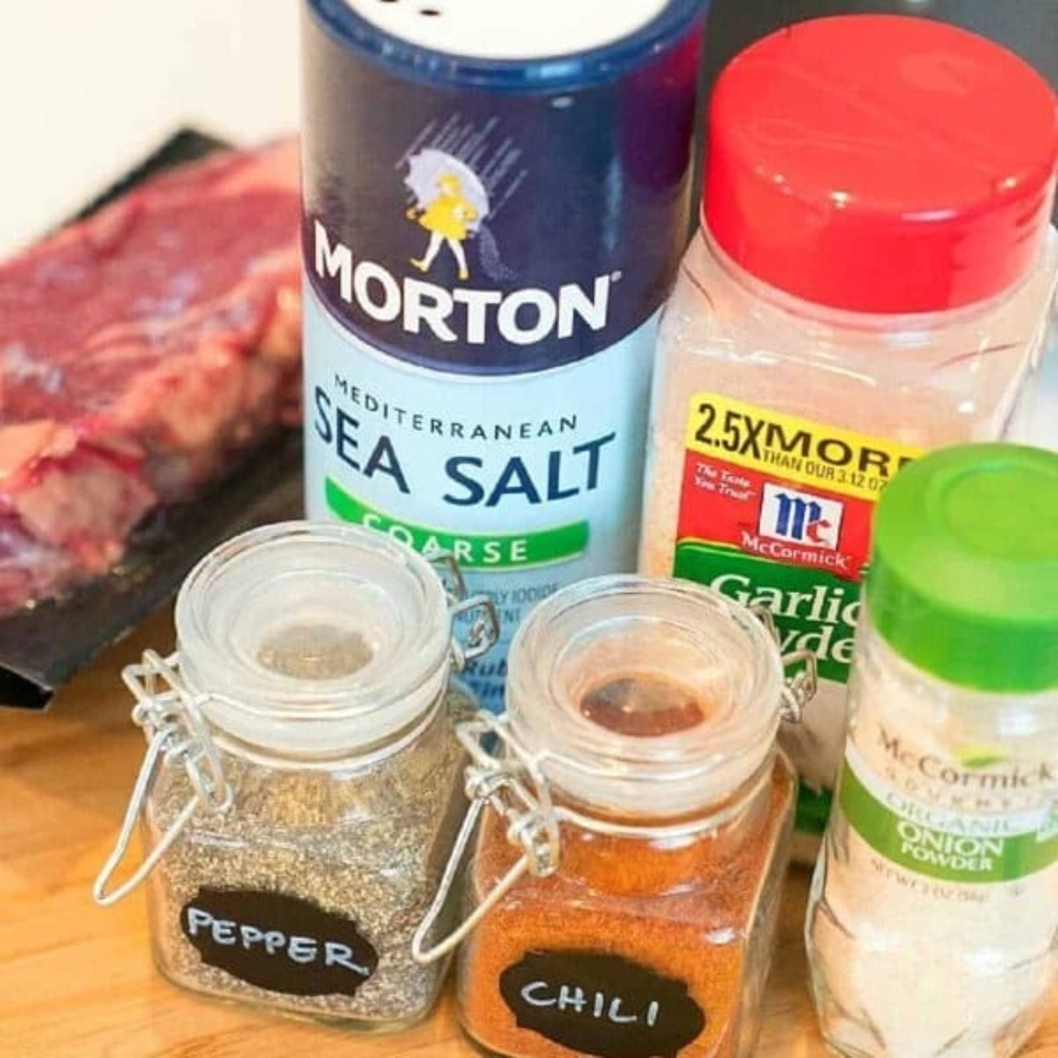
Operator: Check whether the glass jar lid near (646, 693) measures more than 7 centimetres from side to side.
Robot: no
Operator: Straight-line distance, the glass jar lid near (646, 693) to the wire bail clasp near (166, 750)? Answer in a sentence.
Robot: In the real scene, the glass jar lid near (646, 693) and the wire bail clasp near (166, 750) are separated by 8.8 centimetres, point to point.
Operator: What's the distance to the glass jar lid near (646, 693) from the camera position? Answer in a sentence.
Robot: The glass jar lid near (646, 693) has a depth from the camera of 56.7 centimetres.
